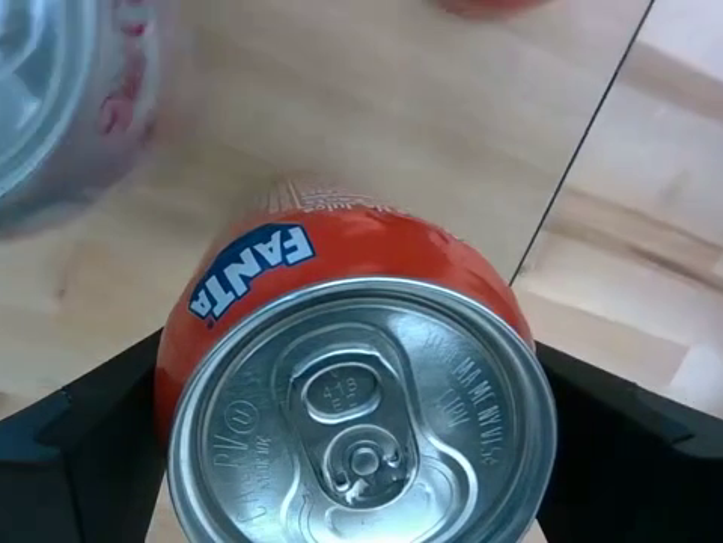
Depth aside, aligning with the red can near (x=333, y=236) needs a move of 5 mm to the left and 35 mm up.
